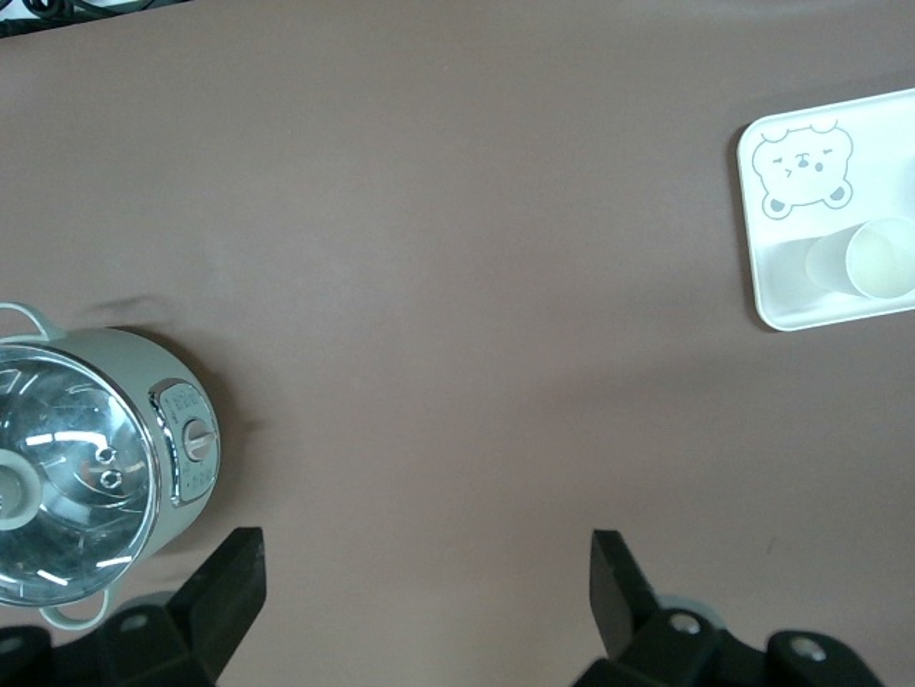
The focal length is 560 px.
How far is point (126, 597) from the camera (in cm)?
64.1
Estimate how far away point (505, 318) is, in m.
0.60
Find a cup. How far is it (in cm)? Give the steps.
Pixel: (865, 261)
Edge pixels: (859, 225), (859, 295)
Apparent span = 295 - 225 = 70 px
True span ≈ 6.3 cm
Depth = focal length × true span / apparent span = 560 × 6.3 / 70 = 50.4 cm
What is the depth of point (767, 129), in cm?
56.6
